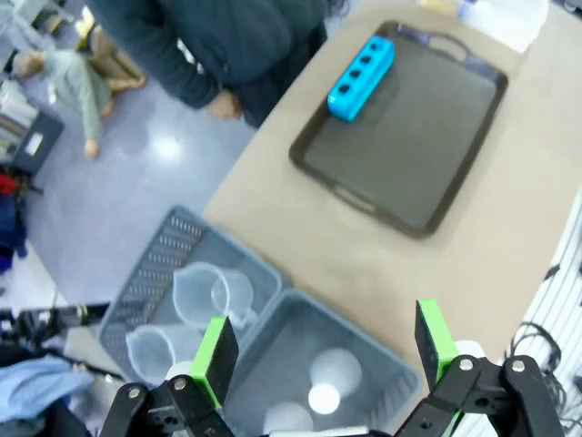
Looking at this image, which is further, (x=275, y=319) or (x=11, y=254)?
(x=11, y=254)

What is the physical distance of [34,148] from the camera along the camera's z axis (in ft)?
6.580

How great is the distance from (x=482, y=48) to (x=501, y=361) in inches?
25.59

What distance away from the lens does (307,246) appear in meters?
0.561

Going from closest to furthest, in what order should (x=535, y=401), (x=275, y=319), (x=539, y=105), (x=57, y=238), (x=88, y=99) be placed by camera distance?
(x=535, y=401) < (x=275, y=319) < (x=539, y=105) < (x=88, y=99) < (x=57, y=238)

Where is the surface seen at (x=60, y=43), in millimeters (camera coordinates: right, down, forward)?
(-2327, -1803, 2342)

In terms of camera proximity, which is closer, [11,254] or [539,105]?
[539,105]

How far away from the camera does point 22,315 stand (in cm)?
77.8

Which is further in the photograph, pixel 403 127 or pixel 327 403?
pixel 403 127

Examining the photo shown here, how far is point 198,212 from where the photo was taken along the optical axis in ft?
5.554

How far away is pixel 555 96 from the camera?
492mm

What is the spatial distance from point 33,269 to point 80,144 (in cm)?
105.0

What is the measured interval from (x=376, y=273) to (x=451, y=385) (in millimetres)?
457

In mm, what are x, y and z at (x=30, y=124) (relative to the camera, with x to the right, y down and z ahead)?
(-2015, -763, 1870)

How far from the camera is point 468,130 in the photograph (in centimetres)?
52.5

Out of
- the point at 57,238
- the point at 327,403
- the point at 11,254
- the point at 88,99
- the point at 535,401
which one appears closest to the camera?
the point at 535,401

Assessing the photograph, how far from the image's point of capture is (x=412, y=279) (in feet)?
1.670

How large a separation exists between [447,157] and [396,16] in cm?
35.7

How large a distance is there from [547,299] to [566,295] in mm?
56

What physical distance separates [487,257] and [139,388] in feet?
1.784

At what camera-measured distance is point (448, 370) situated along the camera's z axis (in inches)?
3.33

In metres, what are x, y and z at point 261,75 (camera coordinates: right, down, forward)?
(-0.070, -0.326, 0.673)

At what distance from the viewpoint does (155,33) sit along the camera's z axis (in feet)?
1.585
